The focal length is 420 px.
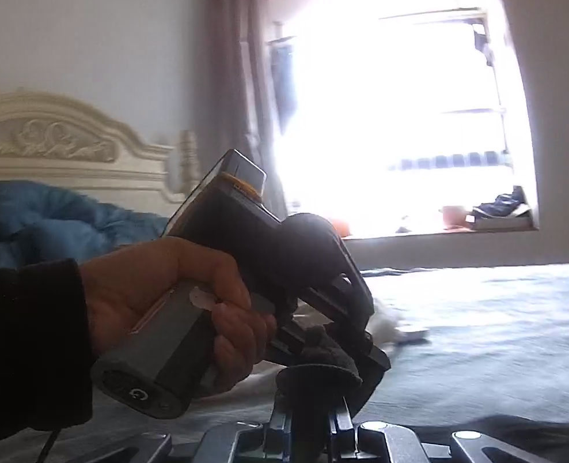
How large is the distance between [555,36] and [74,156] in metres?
2.411

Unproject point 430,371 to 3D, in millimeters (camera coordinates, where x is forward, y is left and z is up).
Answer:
(514, -189, -177)

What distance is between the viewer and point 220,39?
2502 mm

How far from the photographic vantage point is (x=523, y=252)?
1.991 meters

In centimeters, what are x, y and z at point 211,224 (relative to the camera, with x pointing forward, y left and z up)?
(23.9, 4.1, 0.5)

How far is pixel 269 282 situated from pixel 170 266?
6.2cm

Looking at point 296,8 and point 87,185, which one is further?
point 296,8

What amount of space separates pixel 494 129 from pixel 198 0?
6.729 ft

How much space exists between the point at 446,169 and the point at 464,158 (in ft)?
0.485

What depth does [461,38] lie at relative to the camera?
2.456m

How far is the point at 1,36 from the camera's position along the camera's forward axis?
1225 mm

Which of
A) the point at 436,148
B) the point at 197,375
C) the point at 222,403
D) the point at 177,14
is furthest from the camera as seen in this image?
the point at 436,148

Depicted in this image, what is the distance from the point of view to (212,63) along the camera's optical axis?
248.2 cm

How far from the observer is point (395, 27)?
8.573 ft

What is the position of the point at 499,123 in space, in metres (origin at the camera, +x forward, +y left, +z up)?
(2.547, -1.394, 0.766)

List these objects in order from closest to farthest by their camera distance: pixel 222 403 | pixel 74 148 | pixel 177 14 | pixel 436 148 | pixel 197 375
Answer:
pixel 197 375 < pixel 222 403 < pixel 74 148 < pixel 177 14 < pixel 436 148

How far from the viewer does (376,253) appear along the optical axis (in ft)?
7.767

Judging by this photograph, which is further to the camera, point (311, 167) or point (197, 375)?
point (311, 167)

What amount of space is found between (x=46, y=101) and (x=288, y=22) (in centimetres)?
200.4

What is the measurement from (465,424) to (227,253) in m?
0.255

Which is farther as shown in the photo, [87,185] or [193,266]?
[87,185]

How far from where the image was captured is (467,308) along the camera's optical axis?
85.1cm

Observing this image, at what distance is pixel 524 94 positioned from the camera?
1944mm
